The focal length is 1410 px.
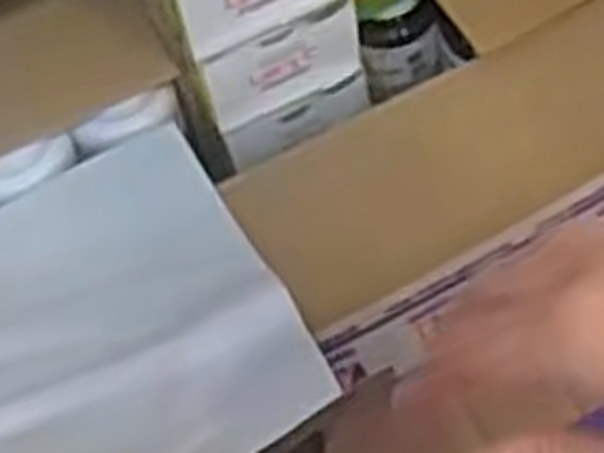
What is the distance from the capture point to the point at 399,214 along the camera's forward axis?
2.040ft

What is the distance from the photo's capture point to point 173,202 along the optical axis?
2.100 feet

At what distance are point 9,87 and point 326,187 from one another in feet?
0.592

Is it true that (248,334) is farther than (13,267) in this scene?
No

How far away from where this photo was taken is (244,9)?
1.974ft

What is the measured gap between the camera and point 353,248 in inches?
24.31

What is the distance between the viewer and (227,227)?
0.619m

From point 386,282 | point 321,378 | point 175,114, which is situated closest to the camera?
point 321,378

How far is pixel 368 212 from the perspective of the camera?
62.4 cm

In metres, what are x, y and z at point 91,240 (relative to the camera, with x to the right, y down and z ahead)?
(-0.093, 0.006, 0.643)

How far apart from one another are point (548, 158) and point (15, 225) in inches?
9.65

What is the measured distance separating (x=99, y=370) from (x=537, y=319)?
0.968 ft

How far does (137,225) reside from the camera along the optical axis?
0.639 m

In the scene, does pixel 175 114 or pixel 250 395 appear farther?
pixel 175 114

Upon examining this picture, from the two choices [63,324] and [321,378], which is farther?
[63,324]

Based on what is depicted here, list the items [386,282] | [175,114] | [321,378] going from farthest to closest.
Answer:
[175,114]
[386,282]
[321,378]

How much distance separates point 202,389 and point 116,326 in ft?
0.200

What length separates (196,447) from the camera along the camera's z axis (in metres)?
0.538

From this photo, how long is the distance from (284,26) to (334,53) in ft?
0.149

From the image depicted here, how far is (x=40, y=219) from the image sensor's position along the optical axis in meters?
0.659

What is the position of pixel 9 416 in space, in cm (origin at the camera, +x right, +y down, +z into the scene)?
(-11.4, 7.4, 57.1)

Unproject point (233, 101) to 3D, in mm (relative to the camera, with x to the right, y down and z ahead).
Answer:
(-31, -58, 660)

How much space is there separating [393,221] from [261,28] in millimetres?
102
